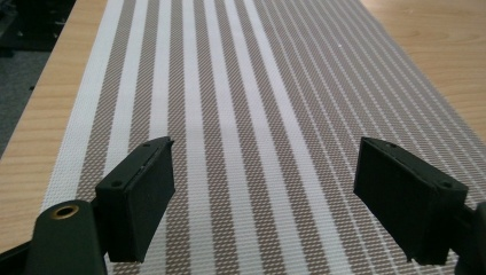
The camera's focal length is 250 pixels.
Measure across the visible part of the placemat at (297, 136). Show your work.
Actual size ≈ 29.9 cm
Edge pixels: (64, 136), (476, 136)
Size in the image = 476 - 64 = 412 px
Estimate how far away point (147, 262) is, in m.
0.114
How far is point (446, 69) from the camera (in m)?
0.256
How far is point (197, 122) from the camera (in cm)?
16.8
